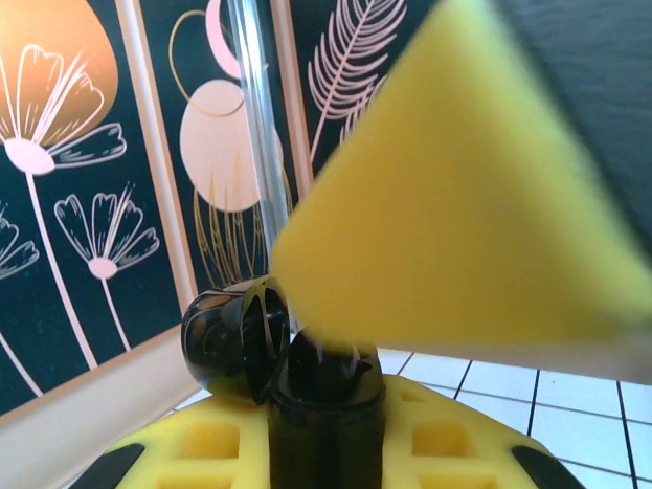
### Find the depth of the spot at pixel x=238, y=260. [millimetres] No need to be exact. Format: JSON
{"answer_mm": 831}

### Estimate the camera's range to the black charging case near x=323, y=414. [millimetres] No need to be exact. Format: JSON
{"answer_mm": 62}

### How much more depth does the spot at pixel x=28, y=22 have than the spot at pixel x=374, y=424? [millimetres] No need to be exact. Format: JSON
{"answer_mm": 448}

